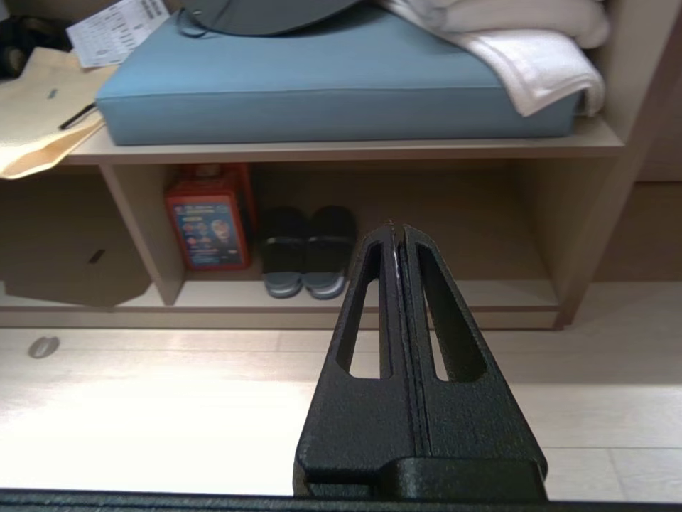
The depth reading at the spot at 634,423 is 79.0 cm.
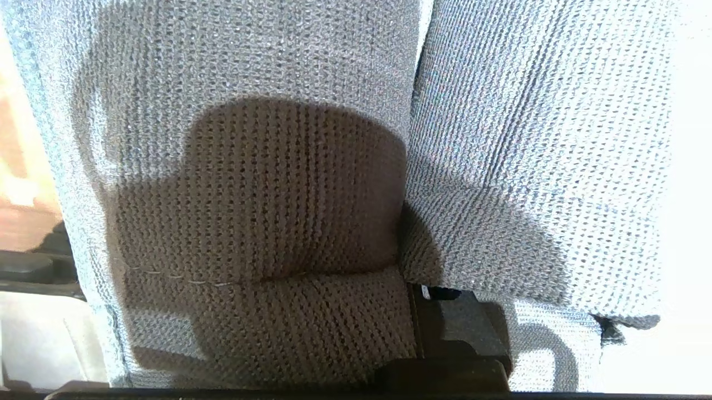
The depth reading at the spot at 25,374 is 30.1 cm.
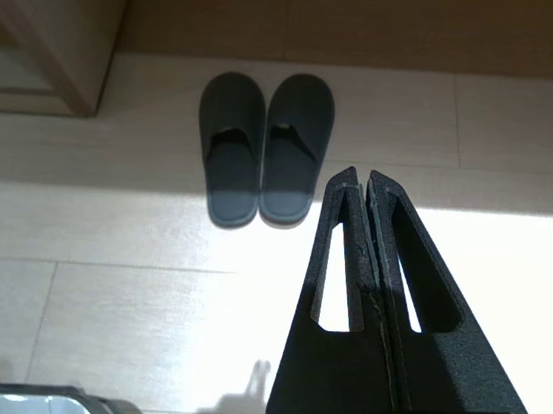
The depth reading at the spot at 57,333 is 70.6 cm.
